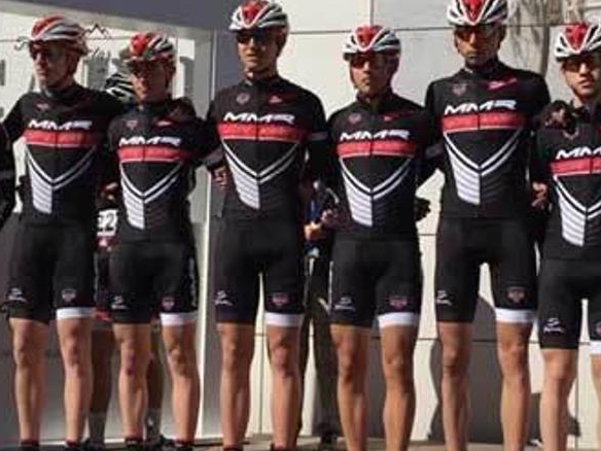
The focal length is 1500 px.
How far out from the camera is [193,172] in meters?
6.55

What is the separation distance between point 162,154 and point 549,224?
1.65 meters

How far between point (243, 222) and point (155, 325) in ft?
7.02

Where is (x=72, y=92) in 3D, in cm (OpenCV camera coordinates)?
(-101, -59, 665)

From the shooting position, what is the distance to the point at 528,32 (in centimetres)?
908

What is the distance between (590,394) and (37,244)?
3.82 metres

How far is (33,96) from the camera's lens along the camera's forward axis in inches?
265

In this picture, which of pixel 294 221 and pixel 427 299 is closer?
pixel 294 221

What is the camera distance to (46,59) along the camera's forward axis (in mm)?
6612

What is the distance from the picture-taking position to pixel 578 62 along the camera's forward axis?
229 inches

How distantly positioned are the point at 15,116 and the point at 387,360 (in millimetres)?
2107

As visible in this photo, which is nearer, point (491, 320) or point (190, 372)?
point (190, 372)

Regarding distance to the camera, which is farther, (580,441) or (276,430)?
(580,441)

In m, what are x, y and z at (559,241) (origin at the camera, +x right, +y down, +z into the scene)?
(1.00, 0.06, 5.78)

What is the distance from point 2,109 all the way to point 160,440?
8.60 feet

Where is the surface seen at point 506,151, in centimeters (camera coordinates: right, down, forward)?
(81, -29, 586)

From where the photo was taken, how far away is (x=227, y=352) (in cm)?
619

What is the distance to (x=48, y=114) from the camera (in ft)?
21.6

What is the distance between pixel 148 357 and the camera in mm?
6526

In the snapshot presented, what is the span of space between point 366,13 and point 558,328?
4.09m

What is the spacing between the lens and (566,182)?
5.78 metres
